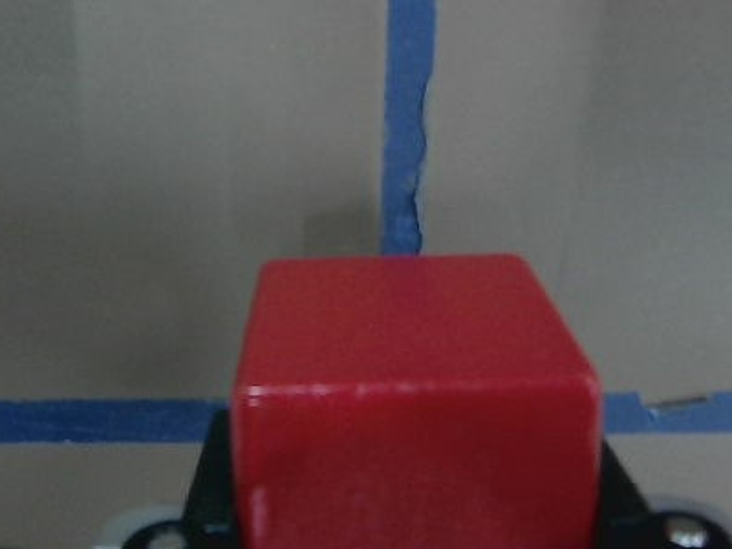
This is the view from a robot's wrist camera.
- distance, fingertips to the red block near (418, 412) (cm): 4.9
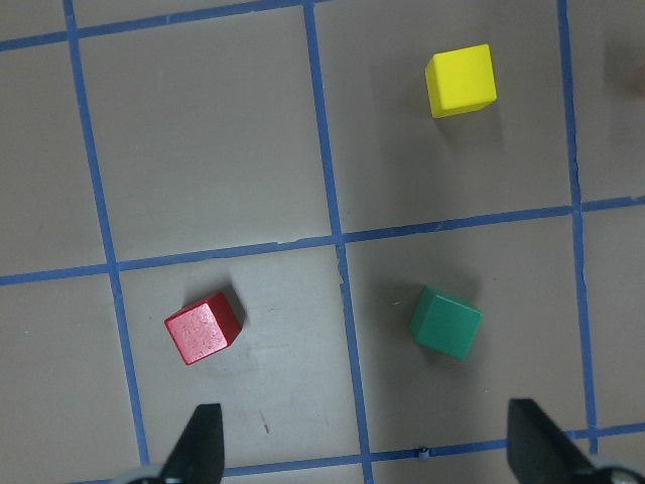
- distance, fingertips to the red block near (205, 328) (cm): 31.3
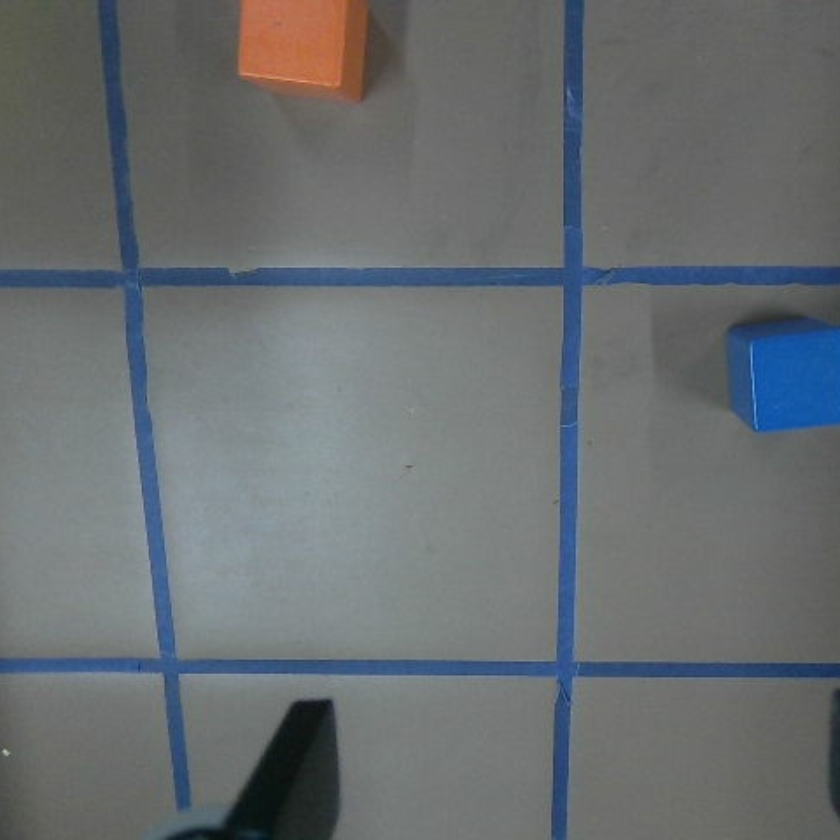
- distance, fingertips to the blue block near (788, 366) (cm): 29.3
